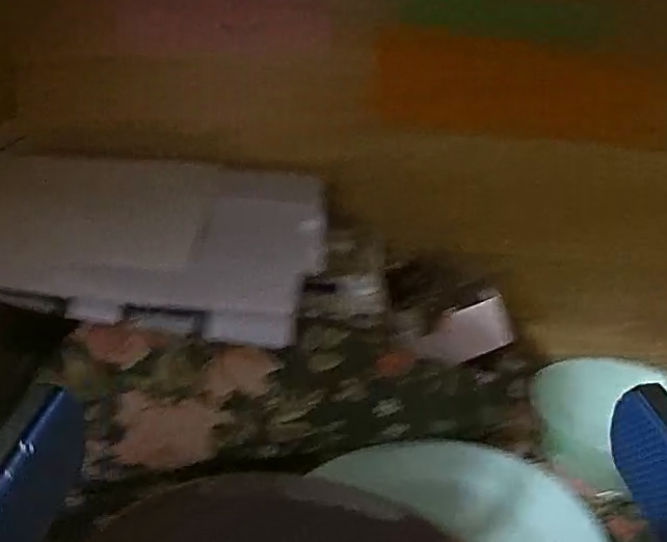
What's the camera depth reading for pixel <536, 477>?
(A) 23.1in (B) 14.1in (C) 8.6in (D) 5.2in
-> (B) 14.1in
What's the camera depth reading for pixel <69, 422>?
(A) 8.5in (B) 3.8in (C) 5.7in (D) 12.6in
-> (B) 3.8in
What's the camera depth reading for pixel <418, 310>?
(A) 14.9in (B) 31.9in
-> (A) 14.9in
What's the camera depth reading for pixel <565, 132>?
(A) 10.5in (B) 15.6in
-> (B) 15.6in
